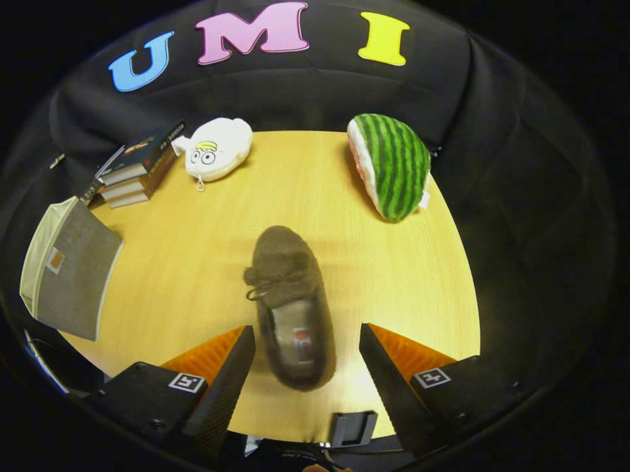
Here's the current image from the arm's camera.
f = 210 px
<question>Tell me: the brown shoe at (291, 309) or the white plush at (217, 149), which is nearer the camera?</question>
<answer>brown shoe</answer>
<question>between the watermelon plush at (393, 165) and pixel (212, 150) which is further from camera</question>
<answer>pixel (212, 150)</answer>
<question>How far back from the lens is pixel (167, 186)? [centimeters] Leave out the unit.</question>
<answer>44.2</answer>
